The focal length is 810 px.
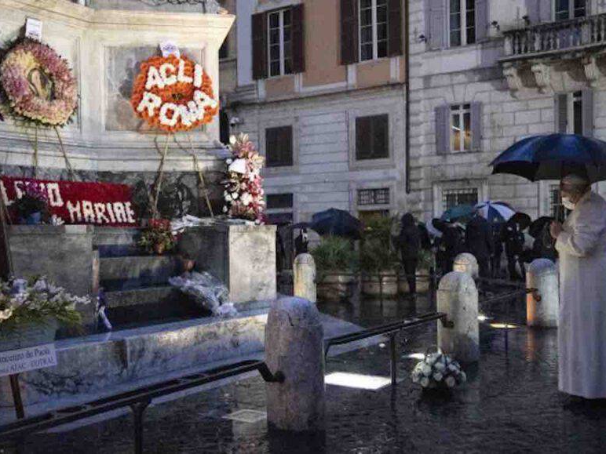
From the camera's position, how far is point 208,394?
6770mm

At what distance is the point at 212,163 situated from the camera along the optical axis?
999cm

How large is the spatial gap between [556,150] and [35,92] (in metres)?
5.59

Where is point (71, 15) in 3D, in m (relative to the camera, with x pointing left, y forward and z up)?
(2.69, 9.39, 2.46)

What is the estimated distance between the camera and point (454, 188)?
27275mm

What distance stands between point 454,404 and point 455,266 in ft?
17.8

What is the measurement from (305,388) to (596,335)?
8.16ft

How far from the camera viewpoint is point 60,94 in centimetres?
924

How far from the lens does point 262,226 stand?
917 centimetres

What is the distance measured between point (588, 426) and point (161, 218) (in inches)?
212

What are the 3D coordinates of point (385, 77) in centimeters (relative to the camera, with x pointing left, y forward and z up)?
(-294, 2878, 533)

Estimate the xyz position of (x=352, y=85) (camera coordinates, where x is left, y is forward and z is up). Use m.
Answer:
(-1.78, 29.40, 5.16)

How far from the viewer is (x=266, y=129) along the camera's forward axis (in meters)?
31.7

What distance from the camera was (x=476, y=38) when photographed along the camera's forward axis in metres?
26.9

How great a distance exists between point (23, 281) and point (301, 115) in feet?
84.0

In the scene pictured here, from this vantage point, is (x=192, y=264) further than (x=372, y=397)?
Yes

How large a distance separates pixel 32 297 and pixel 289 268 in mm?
17498

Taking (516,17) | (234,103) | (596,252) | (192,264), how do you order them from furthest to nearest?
1. (234,103)
2. (516,17)
3. (192,264)
4. (596,252)

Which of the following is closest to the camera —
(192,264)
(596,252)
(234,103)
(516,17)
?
(596,252)

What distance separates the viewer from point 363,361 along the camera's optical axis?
8472mm

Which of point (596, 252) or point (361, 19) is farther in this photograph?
point (361, 19)

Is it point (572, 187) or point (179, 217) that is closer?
point (572, 187)

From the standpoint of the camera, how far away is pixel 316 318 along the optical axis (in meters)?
5.55
